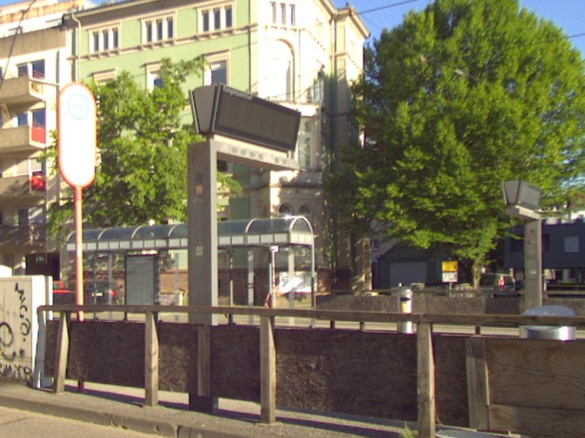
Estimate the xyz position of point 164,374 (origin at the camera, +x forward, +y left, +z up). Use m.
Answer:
(7.12, 1.29, -1.54)

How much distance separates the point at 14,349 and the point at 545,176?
26.3 meters

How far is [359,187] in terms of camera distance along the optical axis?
106ft

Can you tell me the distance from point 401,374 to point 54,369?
14.1ft

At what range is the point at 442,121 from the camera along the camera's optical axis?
32.1 metres

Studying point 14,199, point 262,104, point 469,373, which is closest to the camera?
point 469,373

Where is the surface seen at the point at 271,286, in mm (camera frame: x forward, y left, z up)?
(20395, 629, -1844)

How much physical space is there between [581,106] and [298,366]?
30.8m

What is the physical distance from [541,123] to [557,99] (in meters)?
1.18

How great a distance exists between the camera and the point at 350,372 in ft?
20.0

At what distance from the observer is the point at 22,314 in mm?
8284

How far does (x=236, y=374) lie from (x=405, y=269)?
46.6m

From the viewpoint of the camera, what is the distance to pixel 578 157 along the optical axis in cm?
3636

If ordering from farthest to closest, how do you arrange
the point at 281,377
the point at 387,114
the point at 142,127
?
the point at 387,114 → the point at 142,127 → the point at 281,377

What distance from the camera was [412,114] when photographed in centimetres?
3264

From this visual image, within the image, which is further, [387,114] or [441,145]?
[387,114]

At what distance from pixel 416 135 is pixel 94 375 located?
2450 centimetres

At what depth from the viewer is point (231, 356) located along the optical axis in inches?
264

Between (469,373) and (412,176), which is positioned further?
(412,176)

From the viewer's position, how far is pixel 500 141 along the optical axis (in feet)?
99.2

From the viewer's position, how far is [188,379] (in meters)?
6.99

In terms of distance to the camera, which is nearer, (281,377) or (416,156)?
(281,377)

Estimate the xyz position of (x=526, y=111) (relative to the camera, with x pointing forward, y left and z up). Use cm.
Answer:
(3083, -892, 402)
